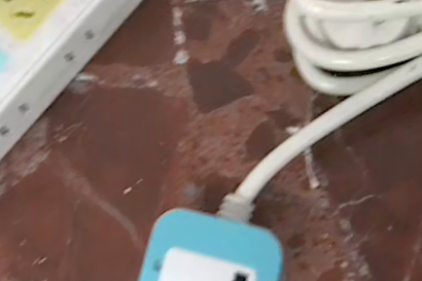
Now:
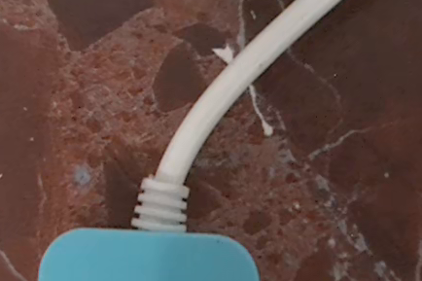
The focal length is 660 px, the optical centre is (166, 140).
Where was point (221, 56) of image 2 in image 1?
[290, 131]
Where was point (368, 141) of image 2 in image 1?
[380, 203]
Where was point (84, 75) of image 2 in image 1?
[202, 129]
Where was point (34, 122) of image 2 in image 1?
[166, 152]
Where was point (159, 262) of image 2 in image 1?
[223, 237]
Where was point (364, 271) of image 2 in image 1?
out of view
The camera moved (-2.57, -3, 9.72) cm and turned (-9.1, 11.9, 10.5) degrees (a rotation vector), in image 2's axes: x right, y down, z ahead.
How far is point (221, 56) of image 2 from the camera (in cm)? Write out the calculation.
Same point in image 1: (290, 131)
Lens distortion: small, but non-square pixels can throw off triangulation
Estimated depth ≈ 18.3 cm
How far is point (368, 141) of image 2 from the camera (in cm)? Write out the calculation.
Same point in image 1: (380, 203)
Lens distortion: small
With the camera's turn undone = (380, 203) rotated by (9.1, -11.9, -10.5) degrees = (235, 72)
Disparity in x = 235 − 368 = -133 px
Pixels from centre = 235 − 166 = 69 px
Depth = (focal length × move right − pixels from centre × move ahead) / disparity = (660 × (-2.57) − 69 × 9.72) / (-133) = (-1696.2 − 670.68) / (-133) = -2366.88 / (-133) = 17.8 cm
